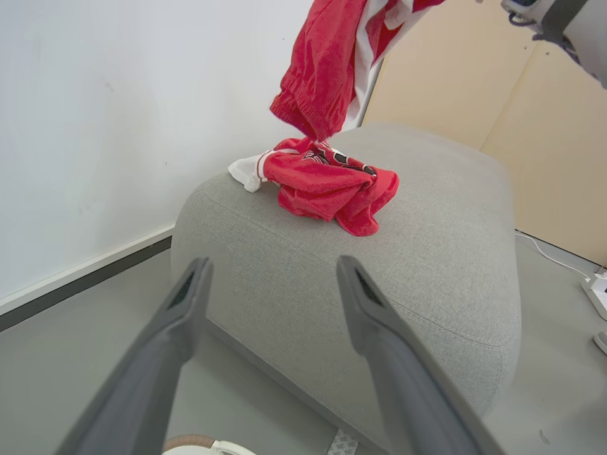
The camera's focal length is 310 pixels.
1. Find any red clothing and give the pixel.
(x=333, y=186)
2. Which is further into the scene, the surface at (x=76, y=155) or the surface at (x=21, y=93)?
surface at (x=76, y=155)
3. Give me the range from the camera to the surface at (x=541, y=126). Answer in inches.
57.3
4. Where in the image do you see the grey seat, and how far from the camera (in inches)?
(x=430, y=265), 17.6 inches
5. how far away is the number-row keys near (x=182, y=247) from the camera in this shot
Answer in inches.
No number-row keys in view
